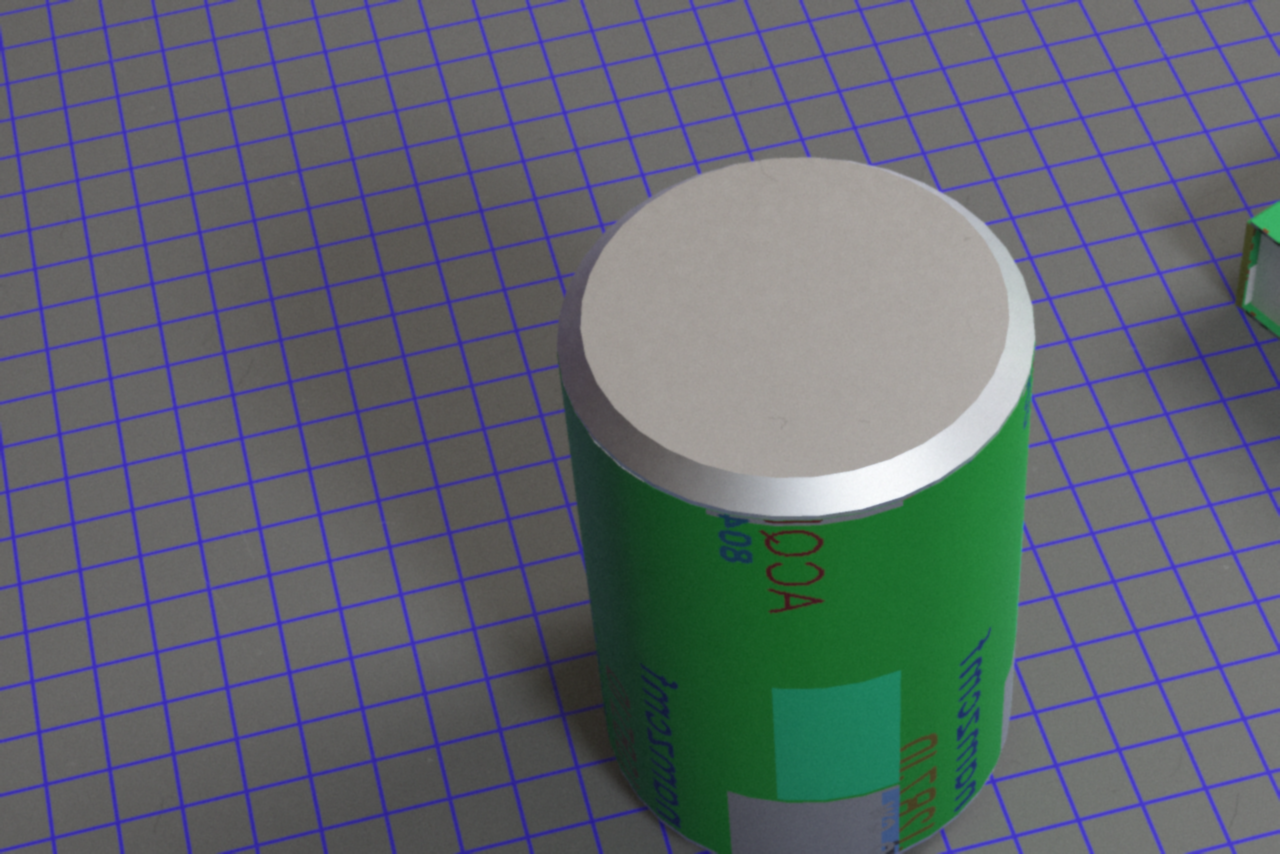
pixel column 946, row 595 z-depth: 446 mm.
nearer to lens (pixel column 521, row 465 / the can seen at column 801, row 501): The can seen at column 801, row 501.
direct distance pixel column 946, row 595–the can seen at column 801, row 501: 40 mm.
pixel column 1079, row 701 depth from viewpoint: 520 mm.
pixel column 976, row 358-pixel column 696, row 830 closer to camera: Pixel column 976, row 358.
